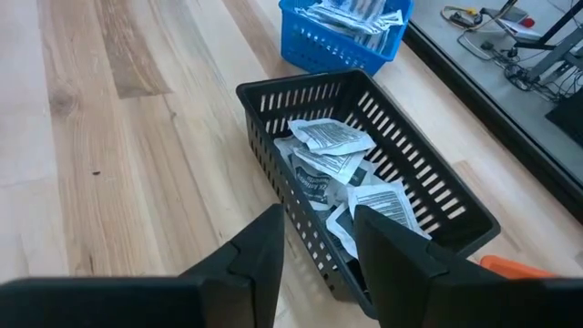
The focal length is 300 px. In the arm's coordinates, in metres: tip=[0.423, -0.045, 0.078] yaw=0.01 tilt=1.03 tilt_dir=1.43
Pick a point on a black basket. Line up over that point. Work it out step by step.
Black basket: pixel (364, 192)
Going straight down, the gripper lands at: (275, 282)
Error right in the picture ≈ 0.057 m
Error up in the picture ≈ 0.058 m
Picture right, in the arm's axes = (cos(yaw), sin(yaw)) = (cos(0.01), sin(0.01)) = (1.000, 0.010)
Picture up, in the arm's axes = (-sin(yaw), cos(yaw)) = (-0.010, 1.000)
Move = error right × picture right + error up × picture up = 0.057 × (1.000, 0.010) + 0.058 × (-0.010, 1.000) = (0.056, 0.059) m
Target = tip + move = (0.423, -0.045) + (0.056, 0.059) = (0.479, 0.014) m
Distance to move = √(0.056² + 0.059²) = 0.081 m
Lined up before moving (within 0.02 m)? 0.081 ≥ 0.02, so no
